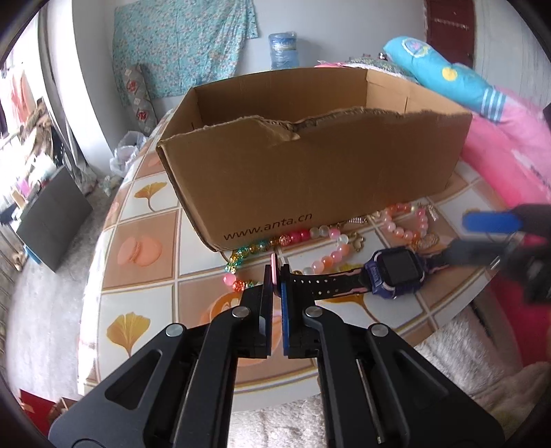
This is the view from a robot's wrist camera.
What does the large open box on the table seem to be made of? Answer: Cardboard
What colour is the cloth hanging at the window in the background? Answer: Light teal with a pattern
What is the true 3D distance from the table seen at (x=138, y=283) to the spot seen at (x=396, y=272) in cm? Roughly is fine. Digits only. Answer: 23
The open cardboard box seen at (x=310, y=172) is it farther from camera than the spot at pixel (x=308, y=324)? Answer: yes
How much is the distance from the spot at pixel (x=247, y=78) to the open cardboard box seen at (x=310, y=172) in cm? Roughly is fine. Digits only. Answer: 26
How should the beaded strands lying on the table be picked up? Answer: Grip one strand gently and lift it slowly so it doesn't snag on the others or break.
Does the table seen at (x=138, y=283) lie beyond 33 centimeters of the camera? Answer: no
